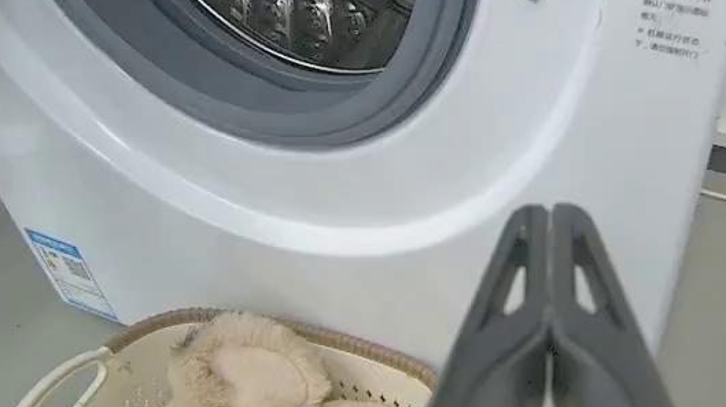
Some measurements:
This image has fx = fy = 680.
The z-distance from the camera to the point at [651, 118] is 30.3 centimeters.
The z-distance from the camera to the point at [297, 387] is 54.6 centimeters.
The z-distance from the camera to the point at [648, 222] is 34.1 centimeters.
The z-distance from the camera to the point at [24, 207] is 70.7 centimeters.
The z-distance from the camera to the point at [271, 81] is 53.9 centimeters.
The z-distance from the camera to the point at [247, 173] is 53.0 centimeters.
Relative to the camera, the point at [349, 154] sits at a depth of 46.3 centimeters.
